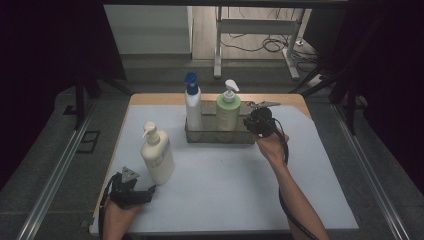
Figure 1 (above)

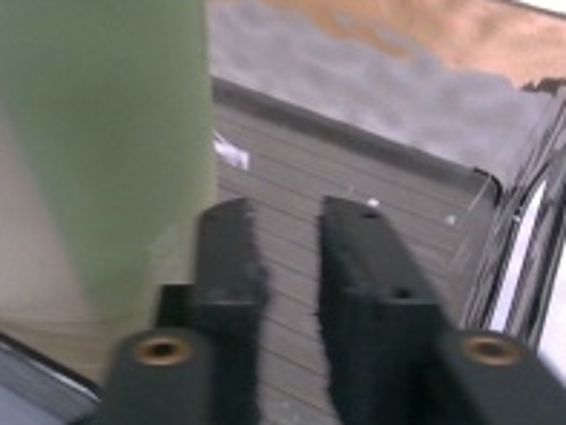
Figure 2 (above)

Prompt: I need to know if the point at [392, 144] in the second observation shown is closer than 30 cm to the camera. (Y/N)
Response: Y

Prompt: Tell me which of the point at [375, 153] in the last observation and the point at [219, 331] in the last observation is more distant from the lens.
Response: the point at [375, 153] in the last observation

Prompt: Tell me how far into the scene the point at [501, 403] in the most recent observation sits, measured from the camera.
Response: 6.4 cm

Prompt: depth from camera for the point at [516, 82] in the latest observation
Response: 20.9 cm

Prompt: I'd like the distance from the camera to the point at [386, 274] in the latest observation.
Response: 8.5 cm

